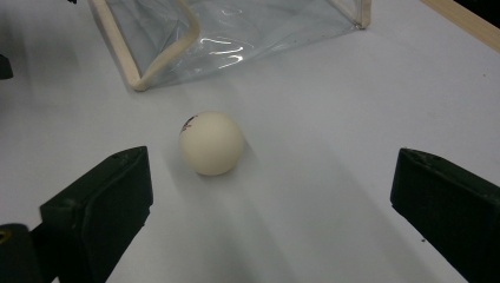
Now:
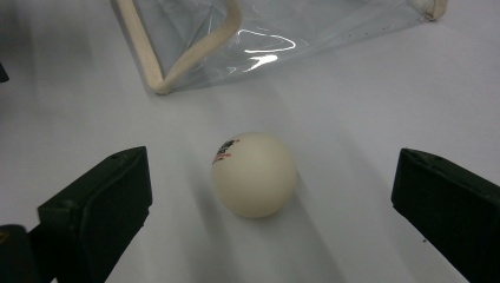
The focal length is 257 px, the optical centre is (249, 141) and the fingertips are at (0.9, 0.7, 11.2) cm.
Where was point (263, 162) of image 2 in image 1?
[217, 130]
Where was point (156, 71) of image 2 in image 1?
[134, 72]
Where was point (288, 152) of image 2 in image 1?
[236, 124]
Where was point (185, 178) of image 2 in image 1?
[160, 153]
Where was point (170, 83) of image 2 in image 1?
[146, 81]
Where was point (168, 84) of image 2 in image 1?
[144, 82]
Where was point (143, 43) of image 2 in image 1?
[123, 51]
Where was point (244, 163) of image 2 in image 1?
[202, 130]
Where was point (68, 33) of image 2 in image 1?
[58, 44]
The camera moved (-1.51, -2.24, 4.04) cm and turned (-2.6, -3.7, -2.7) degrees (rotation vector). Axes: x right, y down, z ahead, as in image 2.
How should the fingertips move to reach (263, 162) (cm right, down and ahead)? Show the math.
Same point in image 1: (217, 130)
Lens distortion: small
With the camera's turn undone = (217, 130) rotated by (2.6, 3.7, 2.7) degrees = (234, 117)
Shift in y = 117 - 162 = -45 px
Pixels from centre = 117 - 141 = -24 px
Depth = (focal length · move down - pixels from centre · move ahead) / shift = (257 · (-2.24) - (-24) · 4.04) / (-45) = (-575.68 - (-96.96)) / (-45) = -478.72 / (-45) = 10.6 cm
Right of the camera = (x - centre x) · depth / focal length = (263 - 249) · 10.6 / 257 = 0.6 cm
Down from the camera = (y - centre y) · depth / focal length = (162 - 141) · 10.6 / 257 = 0.9 cm
Offset = (right, down, depth) - fingertips = (0.6, 0.9, 10.6) - (0.9, 0.7, 11.2) = (-0.3, 0.2, -0.6) cm
Is that point where the fingertips would close? yes
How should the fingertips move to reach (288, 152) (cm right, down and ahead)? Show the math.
Same point in image 1: (236, 124)
Lens distortion: small
With the camera's turn undone = (236, 124) rotated by (2.6, 3.7, 2.7) degrees = (254, 112)
Shift in y = 112 - 152 = -40 px
Pixels from centre = 112 - 141 = -29 px
Depth = (focal length · move down - pixels from centre · move ahead) / shift = (257 · (-2.24) - (-29) · 4.04) / (-40) = (-575.68 - (-117.16)) / (-40) = -458.52 / (-40) = 11.5 cm
Right of the camera = (x - centre x) · depth / focal length = (288 - 249) · 11.5 / 257 = 1.7 cm
Down from the camera = (y - centre y) · depth / focal length = (152 - 141) · 11.5 / 257 = 0.5 cm
Offset = (right, down, depth) - fingertips = (1.7, 0.5, 11.5) - (0.9, 0.7, 11.2) = (0.8, -0.2, 0.3) cm
Is that point where the fingertips would close? yes
